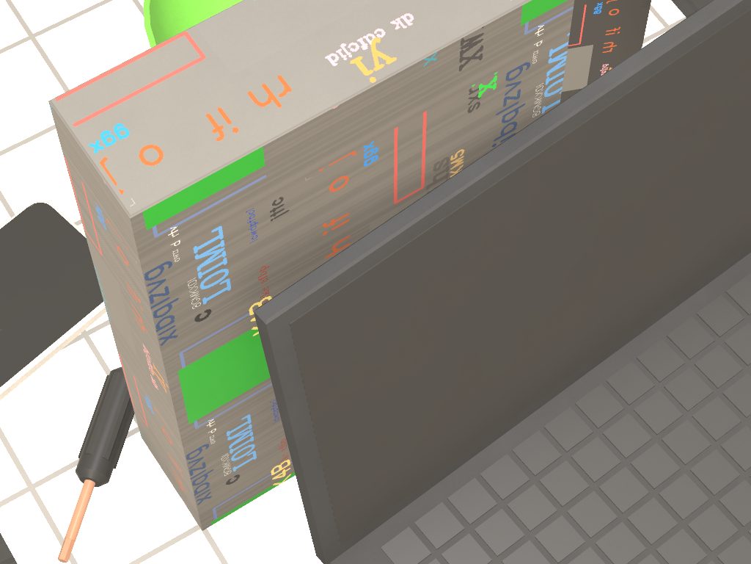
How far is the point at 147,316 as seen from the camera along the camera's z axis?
67.3 cm

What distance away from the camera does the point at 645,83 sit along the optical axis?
730 mm

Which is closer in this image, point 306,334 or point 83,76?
point 306,334

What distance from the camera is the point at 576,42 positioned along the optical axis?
0.79 m

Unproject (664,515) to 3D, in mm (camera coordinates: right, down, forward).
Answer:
(129, 104, 830)

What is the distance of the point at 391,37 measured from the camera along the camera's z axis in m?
0.64

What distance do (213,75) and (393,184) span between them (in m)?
0.09

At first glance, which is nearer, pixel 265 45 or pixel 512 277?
pixel 265 45

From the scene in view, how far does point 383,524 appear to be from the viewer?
830 millimetres

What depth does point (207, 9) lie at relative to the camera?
0.97 meters

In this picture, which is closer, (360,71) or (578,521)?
(360,71)

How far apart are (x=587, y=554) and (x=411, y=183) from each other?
8.45 inches

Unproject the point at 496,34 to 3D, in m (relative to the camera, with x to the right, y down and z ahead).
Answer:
(0.042, -0.087, 0.650)

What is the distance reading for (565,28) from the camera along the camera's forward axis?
676mm

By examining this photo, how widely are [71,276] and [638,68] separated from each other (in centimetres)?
31.4

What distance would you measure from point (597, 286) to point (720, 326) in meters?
0.09

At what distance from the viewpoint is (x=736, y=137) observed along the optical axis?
2.657ft
